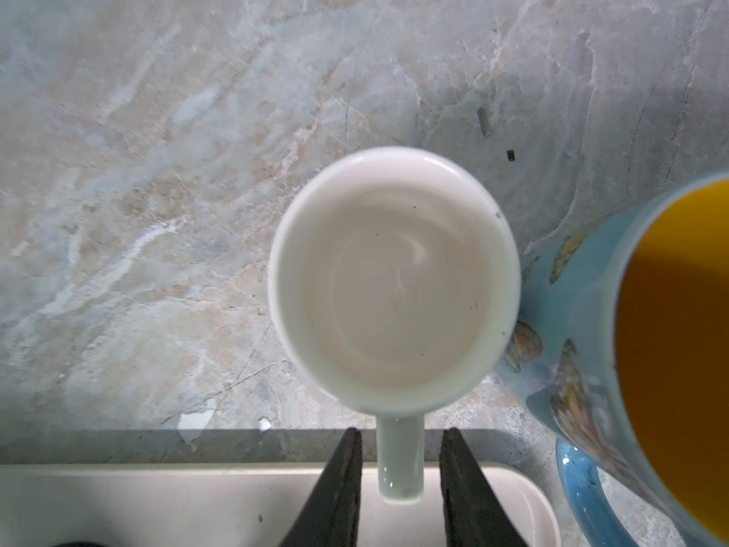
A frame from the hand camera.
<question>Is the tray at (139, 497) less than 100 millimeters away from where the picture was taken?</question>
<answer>No.</answer>
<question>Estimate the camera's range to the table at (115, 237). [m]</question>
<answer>0.203 meters.</answer>
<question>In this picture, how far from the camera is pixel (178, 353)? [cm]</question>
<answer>19.1 centimeters.</answer>
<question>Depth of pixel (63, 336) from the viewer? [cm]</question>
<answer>19.8 centimeters.</answer>
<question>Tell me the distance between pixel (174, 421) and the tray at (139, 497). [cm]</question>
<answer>3.7 centimeters.</answer>
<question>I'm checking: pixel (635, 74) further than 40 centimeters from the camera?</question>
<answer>No.</answer>
